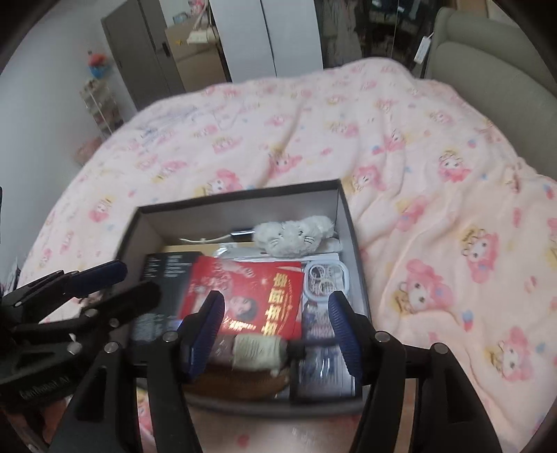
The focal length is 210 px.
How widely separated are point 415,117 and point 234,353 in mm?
628

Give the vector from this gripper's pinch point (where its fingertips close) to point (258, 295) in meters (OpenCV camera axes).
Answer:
(-0.020, 0.026, 0.100)

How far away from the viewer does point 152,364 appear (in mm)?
57

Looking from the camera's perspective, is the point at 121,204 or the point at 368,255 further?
the point at 121,204

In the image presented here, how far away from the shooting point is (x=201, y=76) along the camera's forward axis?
145.6 centimetres

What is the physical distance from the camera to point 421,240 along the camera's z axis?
25.8cm

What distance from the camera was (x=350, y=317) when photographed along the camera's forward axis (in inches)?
3.54

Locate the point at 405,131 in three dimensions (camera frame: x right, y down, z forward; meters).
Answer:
(0.311, -0.255, 0.401)

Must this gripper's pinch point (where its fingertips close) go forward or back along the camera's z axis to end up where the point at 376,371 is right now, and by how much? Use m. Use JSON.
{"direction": "back", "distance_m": 0.070}

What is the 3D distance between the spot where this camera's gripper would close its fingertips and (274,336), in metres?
0.078

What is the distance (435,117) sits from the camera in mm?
376

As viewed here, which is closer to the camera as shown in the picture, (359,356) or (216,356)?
(359,356)

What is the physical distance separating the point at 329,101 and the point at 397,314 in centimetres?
64.2

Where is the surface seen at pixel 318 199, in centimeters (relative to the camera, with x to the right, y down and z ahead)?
(5.4, -4.8, 25.9)

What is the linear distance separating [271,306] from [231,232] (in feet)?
0.447

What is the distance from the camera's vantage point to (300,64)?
1282 millimetres

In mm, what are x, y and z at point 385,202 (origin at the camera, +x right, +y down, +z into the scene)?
(183, -59, 320)

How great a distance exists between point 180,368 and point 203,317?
3.0cm

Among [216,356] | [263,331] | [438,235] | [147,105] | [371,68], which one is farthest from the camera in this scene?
[147,105]

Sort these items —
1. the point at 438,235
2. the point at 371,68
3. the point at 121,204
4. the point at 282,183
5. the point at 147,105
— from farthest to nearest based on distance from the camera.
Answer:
1. the point at 147,105
2. the point at 371,68
3. the point at 121,204
4. the point at 282,183
5. the point at 438,235

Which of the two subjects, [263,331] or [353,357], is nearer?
[353,357]

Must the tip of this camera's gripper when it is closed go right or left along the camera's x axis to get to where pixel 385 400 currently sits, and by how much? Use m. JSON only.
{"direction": "right", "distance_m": 0.031}

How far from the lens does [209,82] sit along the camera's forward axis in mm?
1507

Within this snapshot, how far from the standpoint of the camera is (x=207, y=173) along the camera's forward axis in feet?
1.457

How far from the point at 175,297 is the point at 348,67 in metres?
1.117

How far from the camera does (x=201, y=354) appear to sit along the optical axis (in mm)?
76

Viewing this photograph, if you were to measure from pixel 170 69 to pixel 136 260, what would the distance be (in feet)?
8.231
